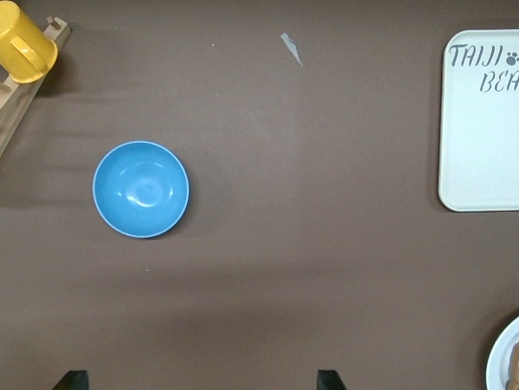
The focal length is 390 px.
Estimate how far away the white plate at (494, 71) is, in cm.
57.2
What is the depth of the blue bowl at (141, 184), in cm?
55.1
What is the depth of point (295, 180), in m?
0.593
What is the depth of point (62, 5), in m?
0.563
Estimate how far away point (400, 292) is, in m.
0.613
